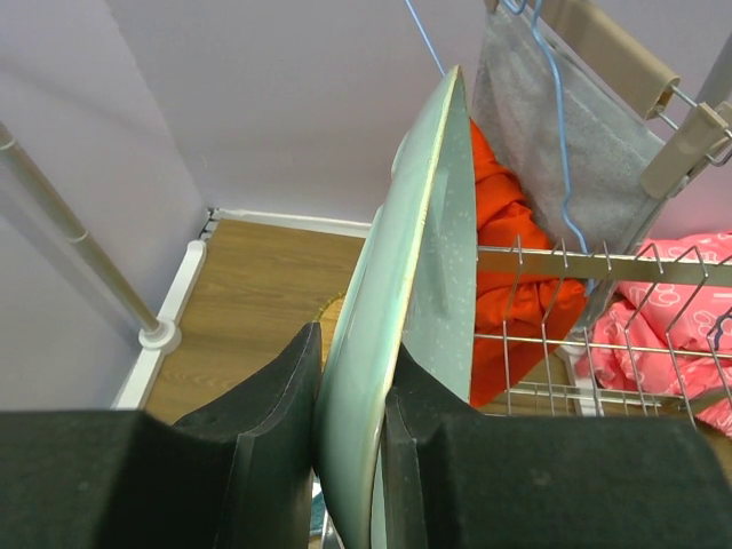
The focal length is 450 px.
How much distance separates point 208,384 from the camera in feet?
2.191

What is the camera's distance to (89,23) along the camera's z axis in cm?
55.9

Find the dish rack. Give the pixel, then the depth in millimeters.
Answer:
(595,267), 326 millimeters

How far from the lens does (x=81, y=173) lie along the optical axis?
0.576m

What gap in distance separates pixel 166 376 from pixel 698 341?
2.496 feet

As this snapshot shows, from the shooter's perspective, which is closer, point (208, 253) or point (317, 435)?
point (317, 435)

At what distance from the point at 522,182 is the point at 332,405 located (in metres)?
0.375

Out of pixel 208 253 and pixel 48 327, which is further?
pixel 208 253

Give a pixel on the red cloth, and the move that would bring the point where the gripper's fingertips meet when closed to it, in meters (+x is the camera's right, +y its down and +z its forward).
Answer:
[500,206], offset (0.128, -0.087, 0.265)

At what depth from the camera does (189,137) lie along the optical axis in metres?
0.759

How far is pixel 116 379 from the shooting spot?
699 mm

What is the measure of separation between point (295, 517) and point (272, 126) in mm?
692

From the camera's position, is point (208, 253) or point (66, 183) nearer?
point (66, 183)

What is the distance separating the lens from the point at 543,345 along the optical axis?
415 millimetres

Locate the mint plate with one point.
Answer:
(430, 229)

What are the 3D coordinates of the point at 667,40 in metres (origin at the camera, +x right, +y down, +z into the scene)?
(0.337, -0.271, 0.501)

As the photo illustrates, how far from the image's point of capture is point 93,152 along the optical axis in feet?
1.942

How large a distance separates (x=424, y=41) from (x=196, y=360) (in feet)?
1.834

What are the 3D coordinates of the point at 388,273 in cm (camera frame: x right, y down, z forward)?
(0.5, -0.2, 11.7)

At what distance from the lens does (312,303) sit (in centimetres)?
74.6
